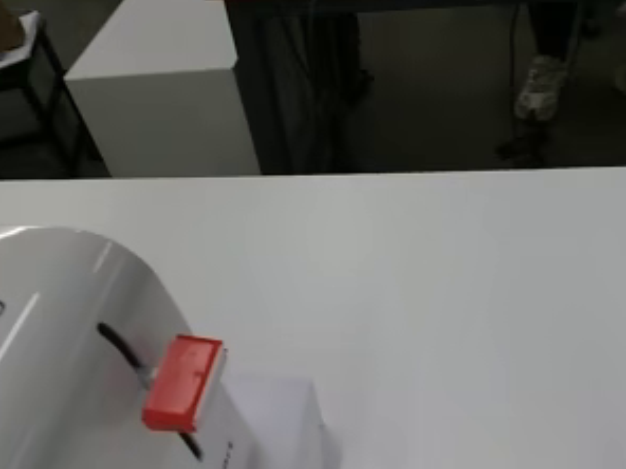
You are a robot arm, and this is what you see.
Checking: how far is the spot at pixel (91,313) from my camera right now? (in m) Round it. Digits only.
0.22
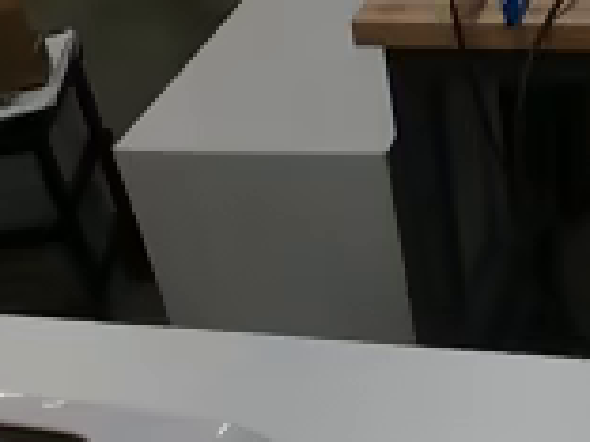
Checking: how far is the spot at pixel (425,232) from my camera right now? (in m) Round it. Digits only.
1.38
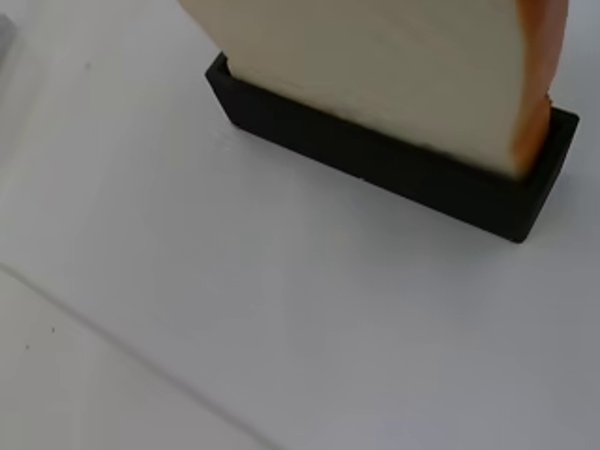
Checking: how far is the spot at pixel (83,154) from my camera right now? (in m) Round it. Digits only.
0.38
